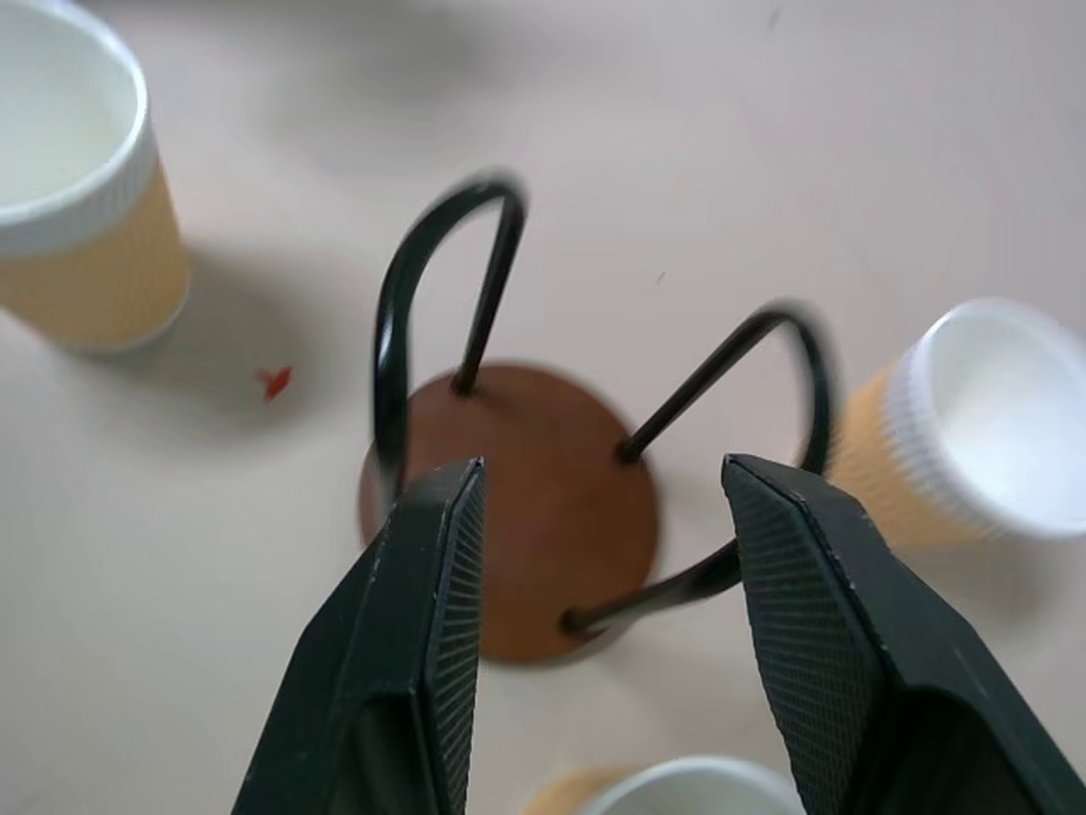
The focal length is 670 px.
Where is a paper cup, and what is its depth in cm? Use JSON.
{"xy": [934, 428], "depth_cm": 19.5}
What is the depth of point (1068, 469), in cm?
20.9
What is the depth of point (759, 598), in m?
0.088
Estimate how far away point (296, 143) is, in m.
0.270
